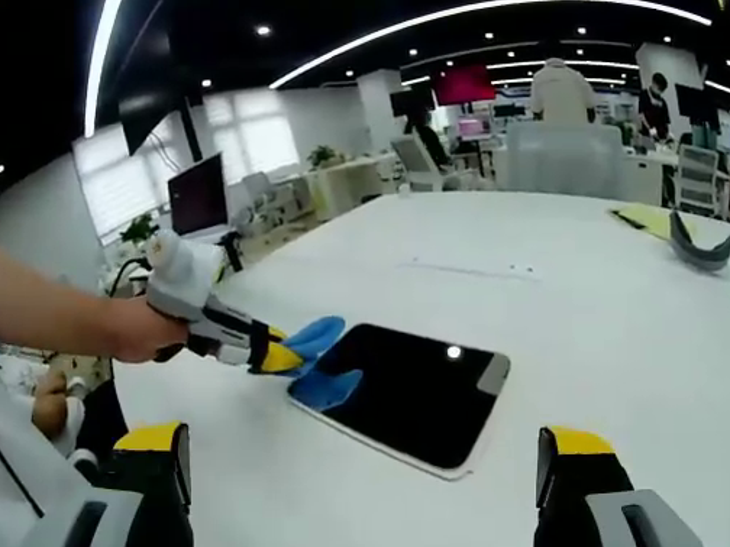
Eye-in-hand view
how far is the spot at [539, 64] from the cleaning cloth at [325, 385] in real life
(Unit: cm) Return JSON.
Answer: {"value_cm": 713}
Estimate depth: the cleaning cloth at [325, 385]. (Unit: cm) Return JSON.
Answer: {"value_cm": 34}
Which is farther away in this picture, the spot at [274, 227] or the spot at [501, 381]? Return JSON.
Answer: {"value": "spot at [274, 227]"}
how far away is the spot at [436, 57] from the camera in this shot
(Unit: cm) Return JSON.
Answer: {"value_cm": 475}
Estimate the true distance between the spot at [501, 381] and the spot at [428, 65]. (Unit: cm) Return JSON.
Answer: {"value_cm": 664}
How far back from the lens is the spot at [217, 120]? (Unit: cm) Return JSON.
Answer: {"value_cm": 396}
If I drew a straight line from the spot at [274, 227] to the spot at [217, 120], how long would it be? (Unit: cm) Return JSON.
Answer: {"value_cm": 204}
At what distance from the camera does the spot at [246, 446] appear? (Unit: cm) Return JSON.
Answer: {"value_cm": 27}
